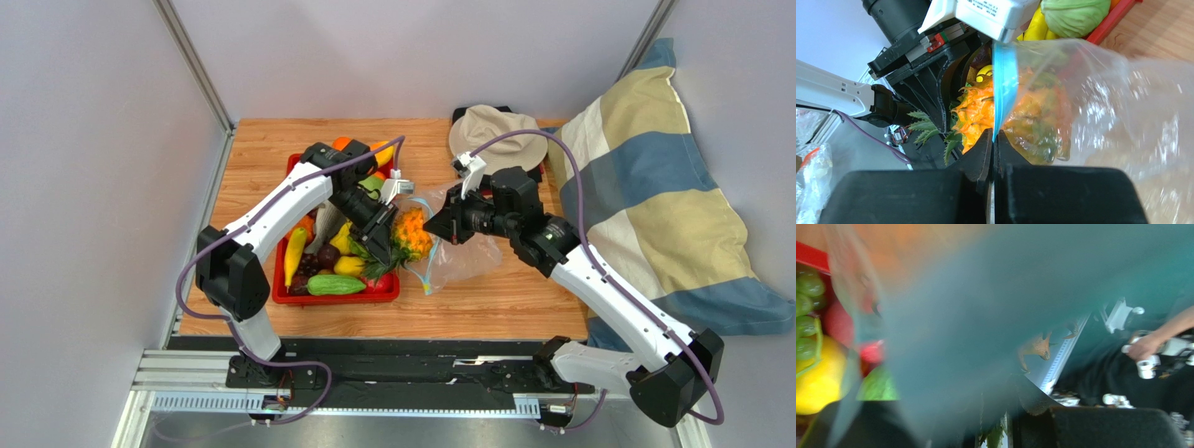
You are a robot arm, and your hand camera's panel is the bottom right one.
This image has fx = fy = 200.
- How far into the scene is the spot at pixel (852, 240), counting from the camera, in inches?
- Roughly 4.8 inches from the viewpoint.
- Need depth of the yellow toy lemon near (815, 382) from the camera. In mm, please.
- Its depth is about 180 millimetres.
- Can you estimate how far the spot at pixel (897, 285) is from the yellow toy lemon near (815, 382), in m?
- Approximately 0.134 metres.
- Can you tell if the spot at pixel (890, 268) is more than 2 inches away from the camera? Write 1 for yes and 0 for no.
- 1
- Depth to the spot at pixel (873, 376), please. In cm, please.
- The spot at pixel (873, 376) sits about 21.5 centimetres away.
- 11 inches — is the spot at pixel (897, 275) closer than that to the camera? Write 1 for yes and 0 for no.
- 1
